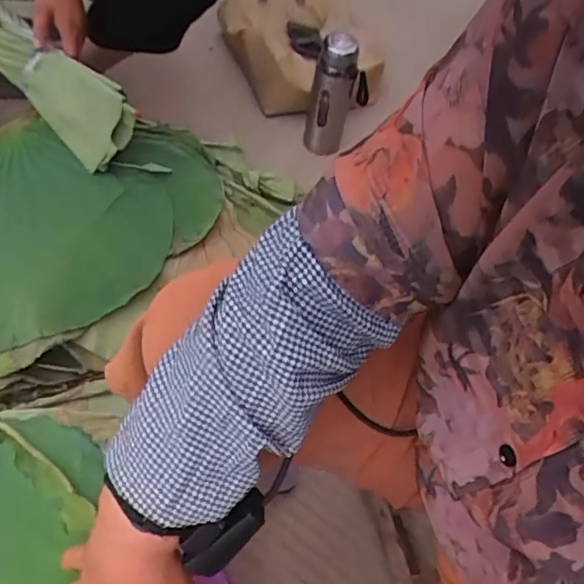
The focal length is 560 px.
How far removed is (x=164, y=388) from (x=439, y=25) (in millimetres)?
1206

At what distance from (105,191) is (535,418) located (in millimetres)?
807

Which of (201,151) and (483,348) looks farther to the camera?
(201,151)

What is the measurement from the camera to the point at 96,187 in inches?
36.46

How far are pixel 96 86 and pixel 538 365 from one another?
0.81 m

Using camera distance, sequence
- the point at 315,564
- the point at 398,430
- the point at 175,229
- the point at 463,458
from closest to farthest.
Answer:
the point at 463,458, the point at 398,430, the point at 315,564, the point at 175,229

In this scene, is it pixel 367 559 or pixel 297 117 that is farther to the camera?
pixel 297 117

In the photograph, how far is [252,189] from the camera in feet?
3.53

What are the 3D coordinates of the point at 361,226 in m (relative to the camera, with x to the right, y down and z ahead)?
(0.038, -0.036, 0.306)

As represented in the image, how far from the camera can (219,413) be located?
350 mm

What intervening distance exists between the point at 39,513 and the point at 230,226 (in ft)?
1.96

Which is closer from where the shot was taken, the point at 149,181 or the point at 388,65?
the point at 149,181

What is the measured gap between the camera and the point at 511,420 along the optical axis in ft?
1.04

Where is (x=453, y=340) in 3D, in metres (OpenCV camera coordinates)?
(0.101, 0.030, 0.349)

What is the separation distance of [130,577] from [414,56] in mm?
1242

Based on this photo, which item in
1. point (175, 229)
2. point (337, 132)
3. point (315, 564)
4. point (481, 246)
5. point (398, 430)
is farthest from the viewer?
point (337, 132)

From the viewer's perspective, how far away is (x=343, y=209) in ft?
1.01

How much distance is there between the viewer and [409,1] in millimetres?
1166

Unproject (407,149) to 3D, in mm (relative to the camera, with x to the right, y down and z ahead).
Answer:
(61, -76, 296)

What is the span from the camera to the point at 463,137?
281 millimetres

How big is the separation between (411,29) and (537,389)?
112.6cm

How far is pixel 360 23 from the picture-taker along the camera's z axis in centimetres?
115.2

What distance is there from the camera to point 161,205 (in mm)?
995
